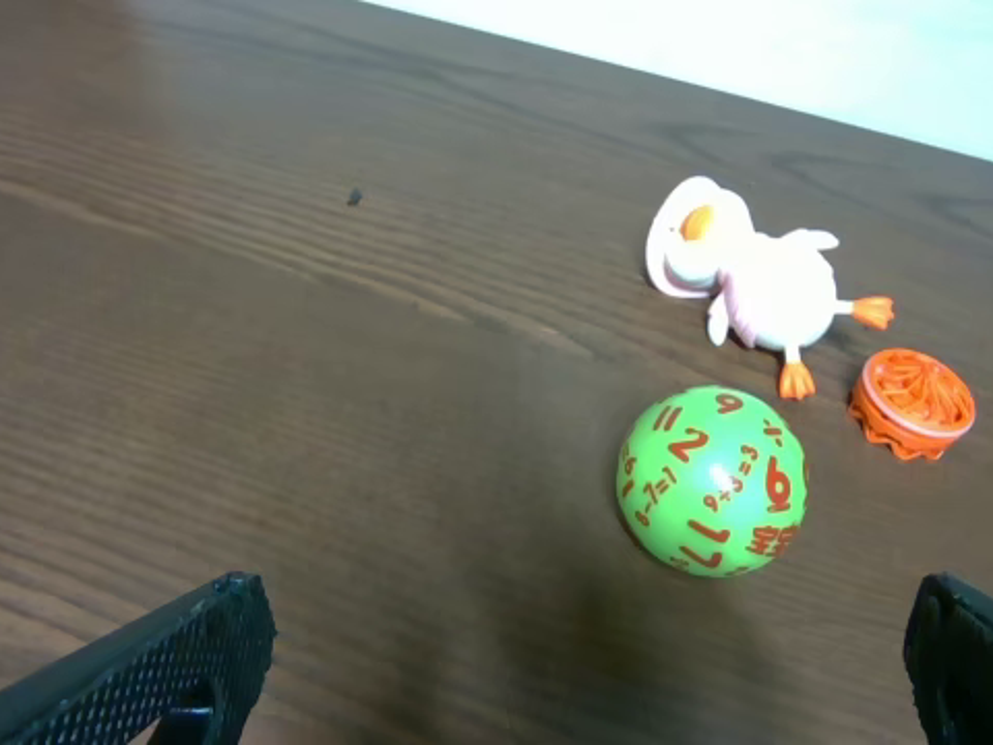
Rotating the image by a full turn, which half holds the orange toy near [915, 410], right or left?
Right

Starting from the centre of the picture, which direction leads toward the orange toy near [915, 410], left or right?
Right

With y growing downward, would a filter keeping objects whose y is smaller than the y of the duck near [764, 276] keep the green numbered ball near [712, 466]?
No

If the gripper slid straight sideways into the duck near [764, 276], which side of the duck near [764, 276], as the camera sees it, would take the hit, left or right?
Left

